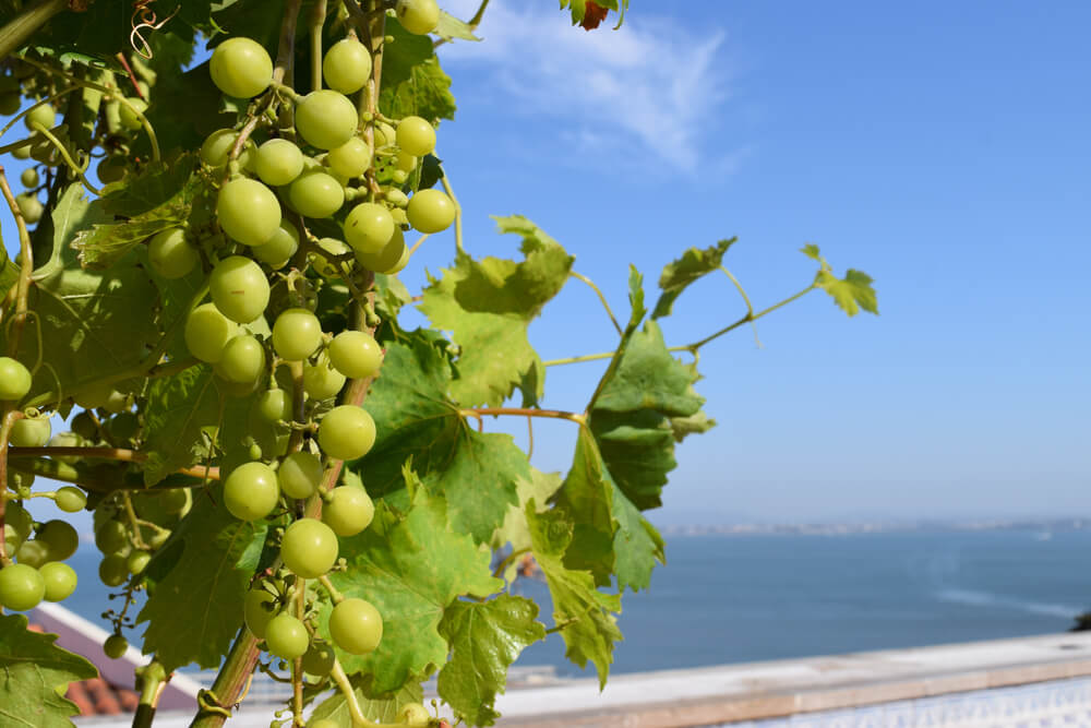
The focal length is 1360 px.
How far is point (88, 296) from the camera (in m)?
0.373
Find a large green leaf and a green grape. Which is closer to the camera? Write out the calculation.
Large green leaf: at (410, 588), depth ≈ 37.4 cm
Green grape: at (248, 211), depth ≈ 29.0 cm
Compare the depths: 29.0 < 37.4
Closer to the camera: green grape
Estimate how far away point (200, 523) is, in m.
0.401
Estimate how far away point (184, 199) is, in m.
0.313
